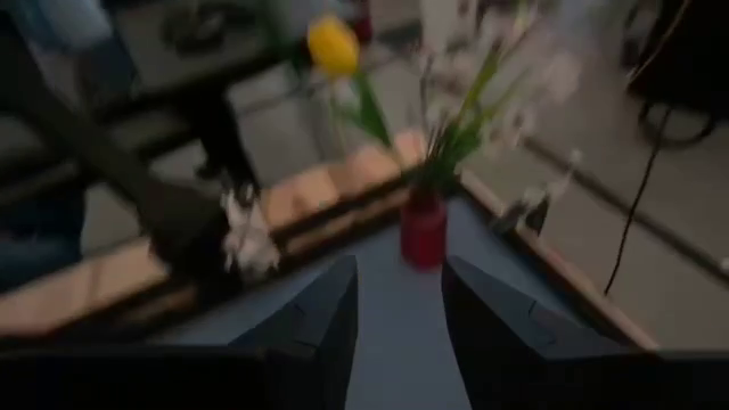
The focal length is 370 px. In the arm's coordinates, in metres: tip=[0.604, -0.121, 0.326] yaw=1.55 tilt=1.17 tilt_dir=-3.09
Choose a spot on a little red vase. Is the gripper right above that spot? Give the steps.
Little red vase: pixel (424, 229)
Going straight down, the gripper lands: below the picture
Gap right in the picture ~ 0.015 m
Gap up in the picture ~ 0.224 m
Picture right, in the arm's axes = (cos(yaw), sin(yaw)) = (cos(1.55), sin(1.55)) = (0.021, 1.000)
Picture up, in the arm's axes = (-sin(yaw), cos(yaw)) = (-1.000, 0.021)
Move = gap right * picture right + gap up * picture up = 0.015 * (0.021, 1.000) + 0.224 * (-1.000, 0.021) = (-0.224, 0.020) m
Goal = tip + move = (0.604, -0.121) + (-0.224, 0.020) = (0.380, -0.101) m
Distance to move = sqrt((-0.224)**2 + 0.020**2) = 0.225 m
Lined up (within 0.02 m)? 0.225 >= 0.02, so no
